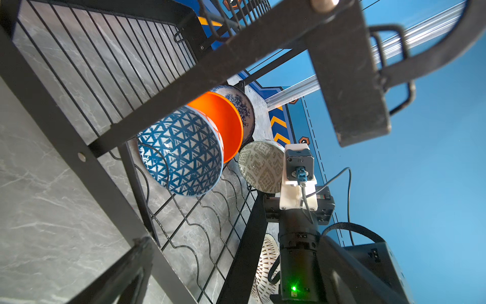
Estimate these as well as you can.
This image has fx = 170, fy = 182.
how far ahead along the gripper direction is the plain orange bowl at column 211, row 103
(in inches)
8.2 inches
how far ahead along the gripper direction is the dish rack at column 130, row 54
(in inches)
9.3 inches
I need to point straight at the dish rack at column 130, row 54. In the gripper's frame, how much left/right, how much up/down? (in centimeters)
Left: 15.9 centimeters, up: 9.2 centimeters
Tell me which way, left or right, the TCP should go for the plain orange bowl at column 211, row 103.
Left
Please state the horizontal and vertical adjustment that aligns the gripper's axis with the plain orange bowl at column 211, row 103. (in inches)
Left: 1.4 inches, up: 1.1 inches
